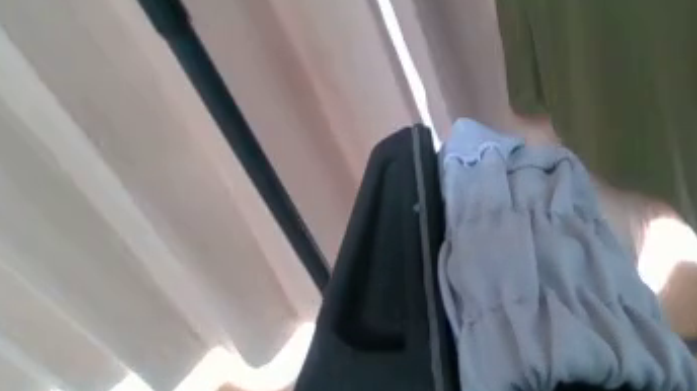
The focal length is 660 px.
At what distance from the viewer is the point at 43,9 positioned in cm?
67.8

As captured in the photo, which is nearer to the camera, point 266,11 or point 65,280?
point 266,11

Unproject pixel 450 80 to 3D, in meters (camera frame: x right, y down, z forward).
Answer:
(0.124, -0.140, 0.785)

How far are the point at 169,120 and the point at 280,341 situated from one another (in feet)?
1.54

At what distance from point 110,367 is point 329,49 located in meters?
0.70

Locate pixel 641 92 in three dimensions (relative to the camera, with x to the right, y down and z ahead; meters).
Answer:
(0.262, -0.093, 0.569)

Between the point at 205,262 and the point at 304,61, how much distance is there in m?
0.35

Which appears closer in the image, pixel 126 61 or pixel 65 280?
pixel 126 61

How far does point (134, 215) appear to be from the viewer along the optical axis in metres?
0.89

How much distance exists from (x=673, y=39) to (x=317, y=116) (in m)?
0.45

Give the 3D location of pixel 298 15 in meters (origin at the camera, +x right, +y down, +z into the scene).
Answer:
(-0.055, -0.202, 0.731)

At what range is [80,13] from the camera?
2.258ft

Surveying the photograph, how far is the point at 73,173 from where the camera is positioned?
2.736 feet

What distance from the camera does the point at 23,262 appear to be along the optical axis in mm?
941

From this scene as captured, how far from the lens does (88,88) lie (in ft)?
2.45

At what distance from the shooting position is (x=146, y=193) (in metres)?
0.86

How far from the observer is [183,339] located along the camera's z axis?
3.591 ft

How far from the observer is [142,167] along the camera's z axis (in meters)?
0.83

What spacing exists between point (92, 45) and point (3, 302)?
19.19 inches

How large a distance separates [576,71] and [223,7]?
1.213ft
